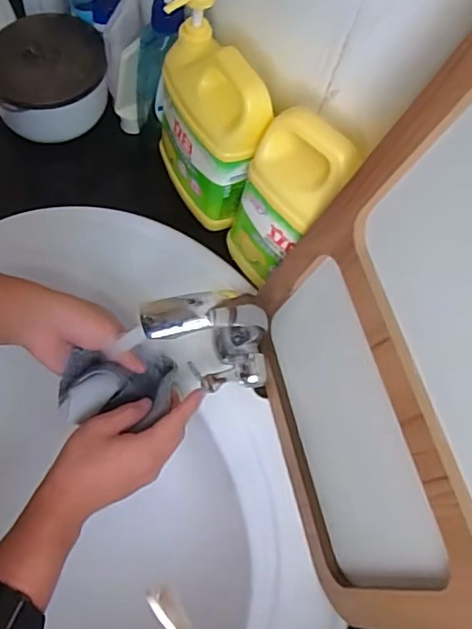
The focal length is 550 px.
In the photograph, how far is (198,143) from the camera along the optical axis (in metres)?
0.556

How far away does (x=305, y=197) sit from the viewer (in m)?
0.494

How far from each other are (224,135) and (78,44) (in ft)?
0.971

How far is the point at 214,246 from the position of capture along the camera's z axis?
65.3 centimetres

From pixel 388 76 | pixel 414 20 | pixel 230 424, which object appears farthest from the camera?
pixel 230 424

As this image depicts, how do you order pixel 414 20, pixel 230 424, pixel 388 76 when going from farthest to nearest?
1. pixel 230 424
2. pixel 388 76
3. pixel 414 20

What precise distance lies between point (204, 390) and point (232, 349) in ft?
0.220

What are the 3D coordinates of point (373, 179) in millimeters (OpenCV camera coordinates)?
(92, -96, 399)

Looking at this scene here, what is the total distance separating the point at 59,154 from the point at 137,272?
0.754 feet

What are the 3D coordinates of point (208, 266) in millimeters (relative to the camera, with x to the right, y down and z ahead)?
(-34, -58, 636)

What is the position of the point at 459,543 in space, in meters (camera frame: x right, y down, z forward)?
(0.128, 0.133, 0.378)

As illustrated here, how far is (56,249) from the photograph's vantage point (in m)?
0.625

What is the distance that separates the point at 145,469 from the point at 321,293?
0.226 m

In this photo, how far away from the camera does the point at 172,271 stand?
632mm

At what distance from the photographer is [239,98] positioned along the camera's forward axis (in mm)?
493

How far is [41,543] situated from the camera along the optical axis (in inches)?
16.53

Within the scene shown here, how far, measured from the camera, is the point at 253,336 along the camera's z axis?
545mm

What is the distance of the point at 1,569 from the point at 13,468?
0.897 ft

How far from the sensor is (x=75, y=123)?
2.207 ft

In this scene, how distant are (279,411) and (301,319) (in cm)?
10.2

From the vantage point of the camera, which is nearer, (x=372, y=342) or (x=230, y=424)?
(x=372, y=342)

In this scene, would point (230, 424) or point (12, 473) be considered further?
point (12, 473)

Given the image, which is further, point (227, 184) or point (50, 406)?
point (50, 406)
